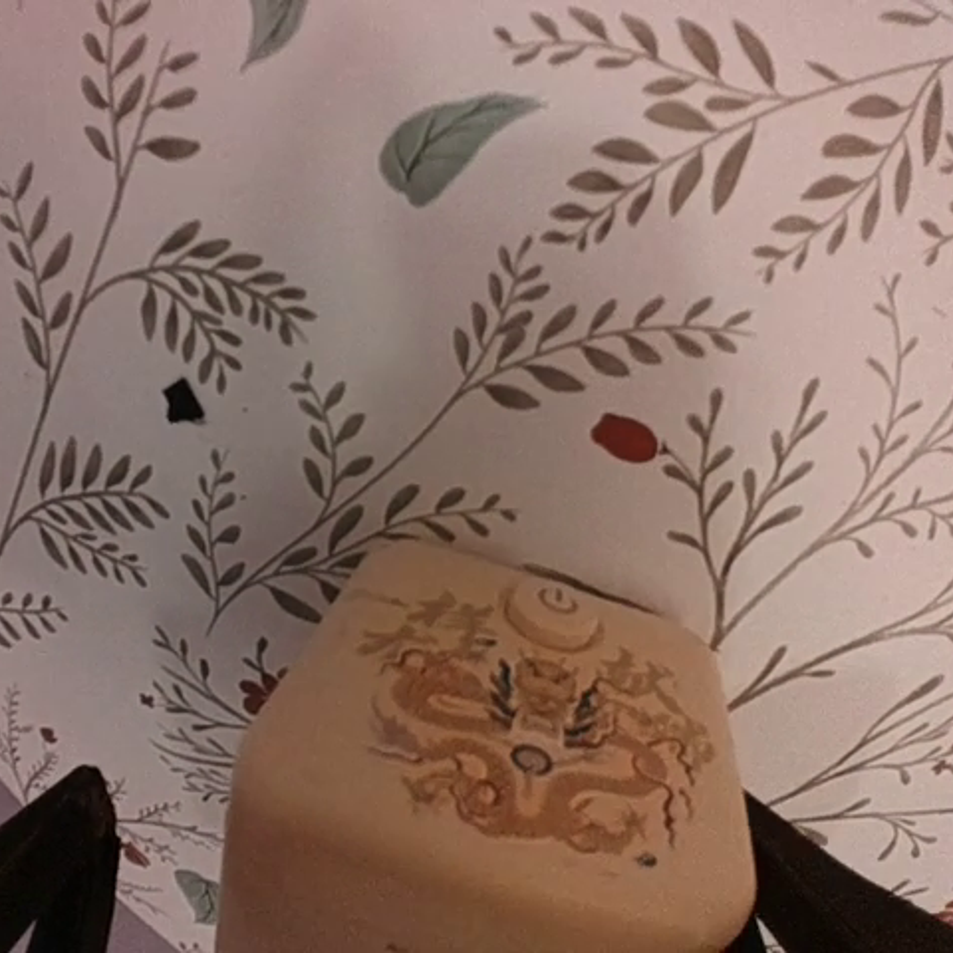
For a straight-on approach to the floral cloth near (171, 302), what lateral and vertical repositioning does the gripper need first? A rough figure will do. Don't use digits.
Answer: left by thirty-seven millimetres and up by sixty-seven millimetres
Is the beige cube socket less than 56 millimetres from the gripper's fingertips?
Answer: yep
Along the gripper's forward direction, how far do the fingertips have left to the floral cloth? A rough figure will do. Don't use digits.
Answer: forty-four millimetres
